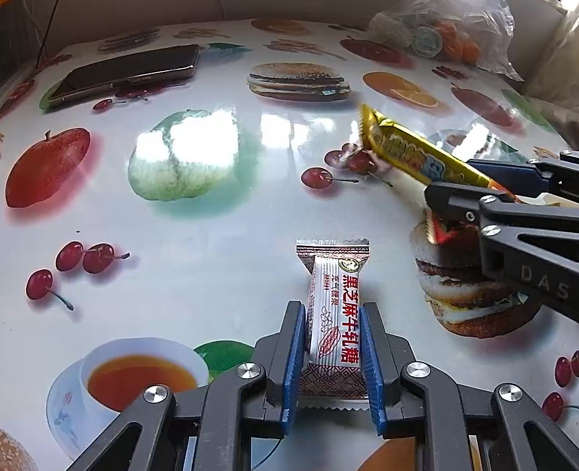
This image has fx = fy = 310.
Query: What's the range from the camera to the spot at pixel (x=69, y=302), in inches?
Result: 4.7 inches
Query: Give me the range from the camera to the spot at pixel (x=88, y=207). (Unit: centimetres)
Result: 15.3 centimetres
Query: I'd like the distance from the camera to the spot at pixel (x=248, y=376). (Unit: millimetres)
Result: 78 millimetres
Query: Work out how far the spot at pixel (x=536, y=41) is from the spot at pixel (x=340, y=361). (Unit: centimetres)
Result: 79.4 centimetres
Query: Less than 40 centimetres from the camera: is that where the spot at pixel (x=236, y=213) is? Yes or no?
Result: Yes
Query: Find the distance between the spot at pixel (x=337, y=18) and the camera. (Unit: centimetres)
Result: 40.1 centimetres
